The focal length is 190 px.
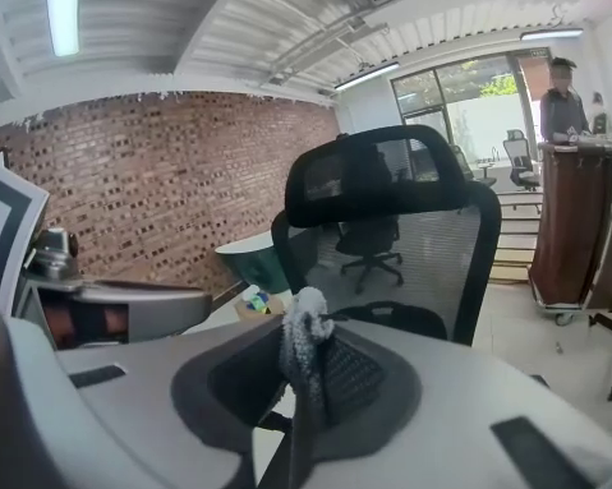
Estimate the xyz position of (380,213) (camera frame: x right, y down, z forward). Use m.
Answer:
(0.137, -0.055, 0.337)

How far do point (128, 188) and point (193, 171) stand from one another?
631mm

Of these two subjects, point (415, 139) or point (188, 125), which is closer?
point (415, 139)

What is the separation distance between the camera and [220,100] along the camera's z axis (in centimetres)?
172.3

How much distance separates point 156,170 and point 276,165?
59.05 inches

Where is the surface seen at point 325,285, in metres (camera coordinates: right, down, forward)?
(0.046, 0.099, 0.459)

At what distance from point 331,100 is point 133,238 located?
402.6cm

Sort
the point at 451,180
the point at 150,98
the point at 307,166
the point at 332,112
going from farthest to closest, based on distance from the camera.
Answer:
the point at 332,112 → the point at 150,98 → the point at 307,166 → the point at 451,180

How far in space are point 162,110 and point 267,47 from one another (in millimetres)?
1443

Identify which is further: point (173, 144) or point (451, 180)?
point (173, 144)

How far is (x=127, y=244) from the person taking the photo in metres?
1.266

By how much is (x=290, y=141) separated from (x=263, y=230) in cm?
143.0

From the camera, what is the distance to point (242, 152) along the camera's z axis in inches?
80.16

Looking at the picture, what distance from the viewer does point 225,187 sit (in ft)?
6.316

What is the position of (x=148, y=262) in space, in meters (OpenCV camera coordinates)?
(-1.377, 0.190, 1.414)

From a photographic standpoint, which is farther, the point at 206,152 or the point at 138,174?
the point at 206,152

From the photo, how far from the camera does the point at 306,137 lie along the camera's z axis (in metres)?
2.860

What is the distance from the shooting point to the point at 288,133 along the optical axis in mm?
2569

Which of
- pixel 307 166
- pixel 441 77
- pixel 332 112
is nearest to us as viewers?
pixel 307 166

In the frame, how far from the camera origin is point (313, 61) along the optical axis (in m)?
1.854

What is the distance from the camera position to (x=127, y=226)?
4.110 feet

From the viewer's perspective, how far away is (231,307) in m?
1.893

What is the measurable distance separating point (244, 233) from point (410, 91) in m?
3.729
